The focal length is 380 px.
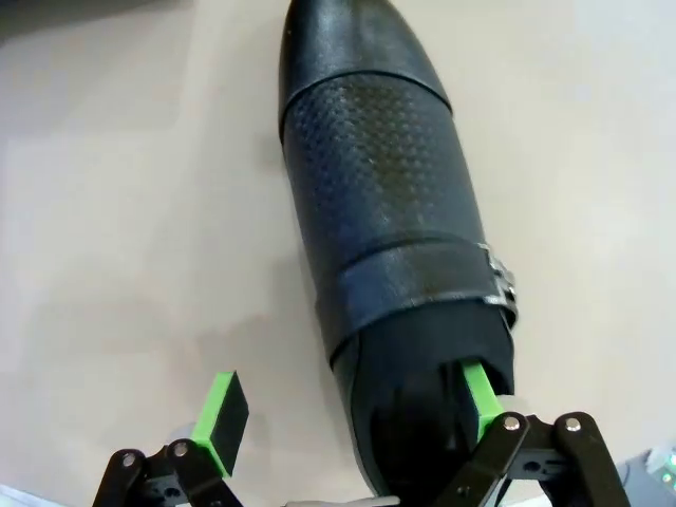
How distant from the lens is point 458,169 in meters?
0.139

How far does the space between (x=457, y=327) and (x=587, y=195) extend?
0.580ft

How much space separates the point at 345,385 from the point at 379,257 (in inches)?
1.70

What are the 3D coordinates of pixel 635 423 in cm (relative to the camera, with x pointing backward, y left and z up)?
(-27.3, -29.1, -16.2)

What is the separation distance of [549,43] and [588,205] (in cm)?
11.0

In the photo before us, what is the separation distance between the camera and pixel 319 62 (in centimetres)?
13.9

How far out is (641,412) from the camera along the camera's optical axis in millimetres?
272

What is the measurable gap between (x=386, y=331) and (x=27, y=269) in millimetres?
211

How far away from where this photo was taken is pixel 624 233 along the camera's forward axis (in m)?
0.228

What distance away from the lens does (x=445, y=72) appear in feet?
0.624

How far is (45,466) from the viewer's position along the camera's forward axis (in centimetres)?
20.0

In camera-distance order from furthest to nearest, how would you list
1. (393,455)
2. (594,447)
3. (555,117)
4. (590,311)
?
(590,311)
(555,117)
(393,455)
(594,447)

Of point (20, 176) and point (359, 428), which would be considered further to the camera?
point (20, 176)

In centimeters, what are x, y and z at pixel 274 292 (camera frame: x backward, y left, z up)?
(-20.0, 3.5, -1.7)

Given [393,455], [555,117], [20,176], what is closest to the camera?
[393,455]

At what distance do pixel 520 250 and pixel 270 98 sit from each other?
16.6 cm

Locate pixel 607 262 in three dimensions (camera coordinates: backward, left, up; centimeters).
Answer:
(-22.9, -19.1, -0.2)

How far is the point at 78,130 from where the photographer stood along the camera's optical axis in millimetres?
168

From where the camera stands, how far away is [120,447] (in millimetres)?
205

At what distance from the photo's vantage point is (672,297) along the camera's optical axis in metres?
0.250

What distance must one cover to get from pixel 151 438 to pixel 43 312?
10.4 cm

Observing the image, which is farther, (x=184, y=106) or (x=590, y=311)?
(x=590, y=311)

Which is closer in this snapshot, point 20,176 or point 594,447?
point 594,447
